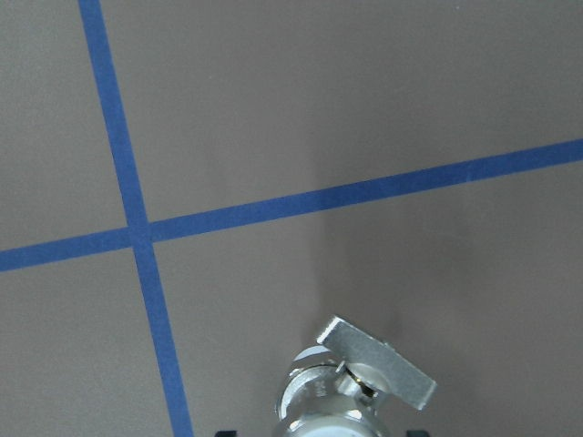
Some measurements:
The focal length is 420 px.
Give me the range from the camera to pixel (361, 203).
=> About 20.5 cm.
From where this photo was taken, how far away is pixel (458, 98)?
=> I'd say 20.0 cm.
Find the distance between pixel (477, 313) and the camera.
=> 20.8 cm or so.
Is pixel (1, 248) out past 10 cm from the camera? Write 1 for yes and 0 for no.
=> 1
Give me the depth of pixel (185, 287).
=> It's roughly 20.9 cm from the lens.
